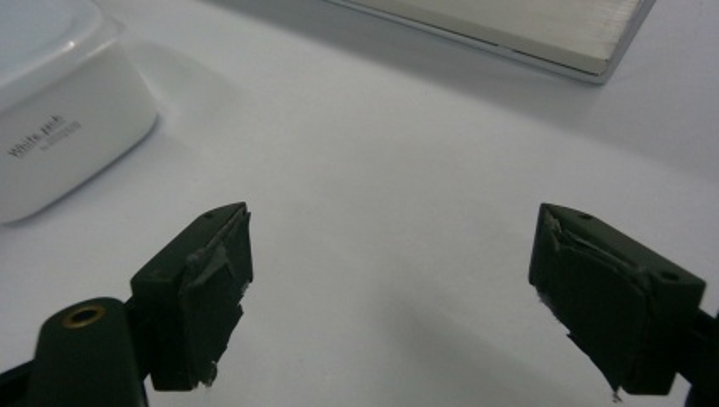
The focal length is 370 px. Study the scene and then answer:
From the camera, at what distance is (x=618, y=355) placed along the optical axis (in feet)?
0.227

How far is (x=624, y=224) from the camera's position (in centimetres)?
16.3

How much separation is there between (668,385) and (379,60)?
21.7 centimetres

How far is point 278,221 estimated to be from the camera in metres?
0.177

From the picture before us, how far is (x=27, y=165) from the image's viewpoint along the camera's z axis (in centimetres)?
16.9

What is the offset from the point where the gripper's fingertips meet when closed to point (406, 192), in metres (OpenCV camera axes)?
(0.014, -0.012, 0.069)

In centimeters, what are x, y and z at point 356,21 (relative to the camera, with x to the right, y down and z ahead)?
(-0.1, -13.2, 26.6)

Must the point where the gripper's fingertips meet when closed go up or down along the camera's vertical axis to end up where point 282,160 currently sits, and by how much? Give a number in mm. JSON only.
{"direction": "up", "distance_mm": 30}

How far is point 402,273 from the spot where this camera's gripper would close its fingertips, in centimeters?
5.3

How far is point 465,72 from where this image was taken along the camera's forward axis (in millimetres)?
226

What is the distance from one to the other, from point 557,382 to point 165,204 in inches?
7.47

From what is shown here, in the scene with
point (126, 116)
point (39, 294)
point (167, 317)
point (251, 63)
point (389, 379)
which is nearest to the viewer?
point (167, 317)

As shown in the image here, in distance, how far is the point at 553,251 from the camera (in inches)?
3.32

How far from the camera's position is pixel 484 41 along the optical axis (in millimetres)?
230

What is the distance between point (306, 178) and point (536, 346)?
0.414 feet

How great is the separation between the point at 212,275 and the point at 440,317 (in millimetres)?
101

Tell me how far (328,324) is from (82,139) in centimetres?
15.2

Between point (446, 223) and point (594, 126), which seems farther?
point (594, 126)

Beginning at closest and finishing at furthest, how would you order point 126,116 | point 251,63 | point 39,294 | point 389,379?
point 389,379 → point 39,294 → point 126,116 → point 251,63

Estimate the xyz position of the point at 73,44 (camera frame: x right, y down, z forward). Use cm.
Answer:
(-12.5, -6.9, 16.0)

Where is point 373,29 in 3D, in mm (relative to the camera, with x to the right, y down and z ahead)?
(11, -122, 258)

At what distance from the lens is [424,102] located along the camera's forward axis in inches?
8.42

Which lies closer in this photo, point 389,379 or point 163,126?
point 389,379

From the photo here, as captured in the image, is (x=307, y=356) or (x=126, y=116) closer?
(x=307, y=356)

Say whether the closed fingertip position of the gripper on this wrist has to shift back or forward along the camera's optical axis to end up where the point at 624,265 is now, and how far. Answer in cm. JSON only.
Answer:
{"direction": "back", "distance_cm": 4.5}

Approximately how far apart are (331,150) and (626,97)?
0.167 metres

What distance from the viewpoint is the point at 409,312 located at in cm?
14.9
